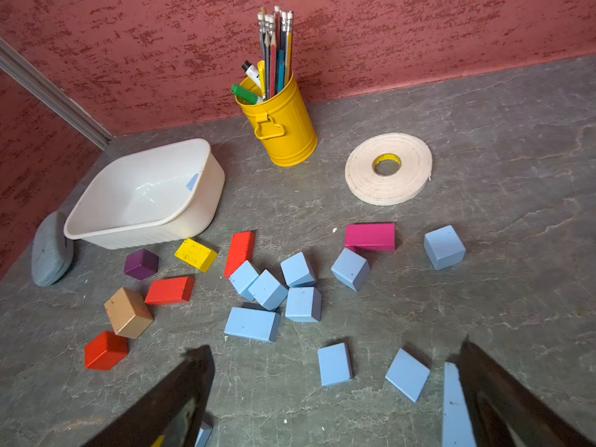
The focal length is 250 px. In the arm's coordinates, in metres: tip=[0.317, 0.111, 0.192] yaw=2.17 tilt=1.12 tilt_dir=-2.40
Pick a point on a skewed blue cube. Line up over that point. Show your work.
Skewed blue cube: at (445, 249)
Spot straight below the gripper: (387, 394)
Gap right in the image ≈ 0.076 m
Gap up in the image ≈ 0.116 m
Image right, in the arm's axes = (cos(yaw), sin(yaw)) = (cos(2.17), sin(2.17)) = (-0.564, 0.826)
Image up, in the arm's axes = (-sin(yaw), cos(yaw)) = (-0.826, -0.564)
Move = gap right · image right + gap up · image up = 0.076 · (-0.564, 0.826) + 0.116 · (-0.826, -0.564) = (-0.139, -0.003) m
Target = tip + move = (0.317, 0.111) + (-0.139, -0.003) = (0.178, 0.108) m
Distance to move = √((-0.139)² + (-0.003)²) = 0.139 m
Already lined up (within 0.02 m)? 0.139 ≥ 0.02, so no
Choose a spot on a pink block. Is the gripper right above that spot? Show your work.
Pink block: at (368, 236)
Spot straight below the gripper: (387, 394)
Gap right in the image ≈ -0.004 m
Gap up in the image ≈ 0.150 m
Image right, in the arm's axes = (cos(yaw), sin(yaw)) = (cos(2.17), sin(2.17)) = (-0.564, 0.826)
Image up, in the arm's axes = (-sin(yaw), cos(yaw)) = (-0.826, -0.564)
Move = gap right · image right + gap up · image up = -0.004 · (-0.564, 0.826) + 0.150 · (-0.826, -0.564) = (-0.122, -0.088) m
Target = tip + move = (0.317, 0.111) + (-0.122, -0.088) = (0.195, 0.023) m
Distance to move = √((-0.122)² + (-0.088)²) = 0.150 m
Lined up (within 0.02 m)? 0.150 ≥ 0.02, so no
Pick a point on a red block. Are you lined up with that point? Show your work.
Red block: at (107, 349)
Spot straight below the gripper: (387, 394)
Gap right in the image ≈ -0.325 m
Gap up in the image ≈ 0.042 m
Image right, in the arm's axes = (cos(yaw), sin(yaw)) = (cos(2.17), sin(2.17)) = (-0.564, 0.826)
Image up, in the arm's axes = (-sin(yaw), cos(yaw)) = (-0.826, -0.564)
Move = gap right · image right + gap up · image up = -0.325 · (-0.564, 0.826) + 0.042 · (-0.826, -0.564) = (0.149, -0.292) m
Target = tip + move = (0.317, 0.111) + (0.149, -0.292) = (0.466, -0.181) m
Distance to move = √(0.149² + (-0.292)²) = 0.328 m
Lined up (within 0.02 m)? 0.328 ≥ 0.02, so no
